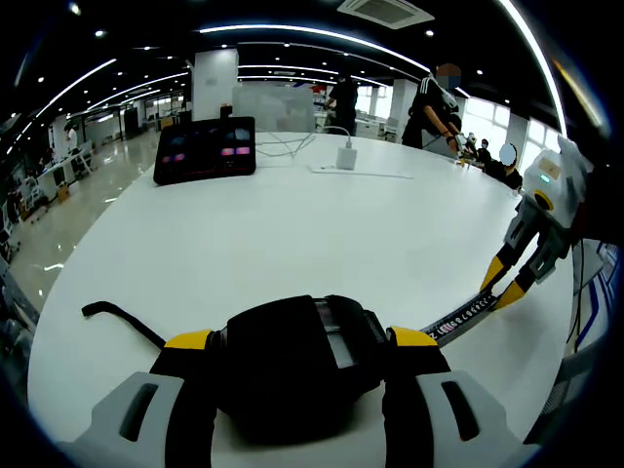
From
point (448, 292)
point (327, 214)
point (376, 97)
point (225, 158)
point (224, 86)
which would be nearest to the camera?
point (448, 292)

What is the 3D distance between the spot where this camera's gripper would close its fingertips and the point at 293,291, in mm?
72

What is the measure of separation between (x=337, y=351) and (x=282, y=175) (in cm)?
40.2

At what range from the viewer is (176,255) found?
0.20 meters

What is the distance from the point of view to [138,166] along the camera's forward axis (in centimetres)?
258.5

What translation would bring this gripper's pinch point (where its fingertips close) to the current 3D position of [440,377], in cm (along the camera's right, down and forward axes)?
(4.6, -0.6, -6.5)

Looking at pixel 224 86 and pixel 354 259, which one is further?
pixel 224 86

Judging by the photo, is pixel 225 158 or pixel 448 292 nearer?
pixel 448 292

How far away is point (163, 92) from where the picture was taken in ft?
10.54

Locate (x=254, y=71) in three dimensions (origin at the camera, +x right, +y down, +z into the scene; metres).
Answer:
(-1.551, -4.925, 4.556)

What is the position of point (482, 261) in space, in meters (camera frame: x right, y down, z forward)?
(0.282, 0.040, 0.241)

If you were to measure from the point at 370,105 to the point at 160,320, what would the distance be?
6.54 m

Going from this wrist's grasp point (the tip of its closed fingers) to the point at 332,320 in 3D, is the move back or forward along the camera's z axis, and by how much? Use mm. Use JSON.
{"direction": "back", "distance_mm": 41}

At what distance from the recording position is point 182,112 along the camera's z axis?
137.58 inches

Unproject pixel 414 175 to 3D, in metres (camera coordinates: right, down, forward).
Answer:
(0.338, -0.193, 0.563)

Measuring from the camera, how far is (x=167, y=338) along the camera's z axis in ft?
0.41

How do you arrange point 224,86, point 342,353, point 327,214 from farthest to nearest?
point 224,86 > point 327,214 > point 342,353

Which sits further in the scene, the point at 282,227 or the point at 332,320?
the point at 282,227

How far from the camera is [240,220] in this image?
10.63 inches

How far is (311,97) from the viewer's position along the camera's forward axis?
95.2cm

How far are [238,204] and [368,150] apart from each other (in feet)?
2.09

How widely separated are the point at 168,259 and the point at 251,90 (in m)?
1.03

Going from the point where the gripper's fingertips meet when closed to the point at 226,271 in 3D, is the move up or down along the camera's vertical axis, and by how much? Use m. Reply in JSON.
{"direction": "up", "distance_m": 0.023}

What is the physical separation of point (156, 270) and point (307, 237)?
0.606 feet

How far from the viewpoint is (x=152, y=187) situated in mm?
350

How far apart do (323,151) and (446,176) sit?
490 mm

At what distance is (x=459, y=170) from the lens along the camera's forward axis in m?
0.88
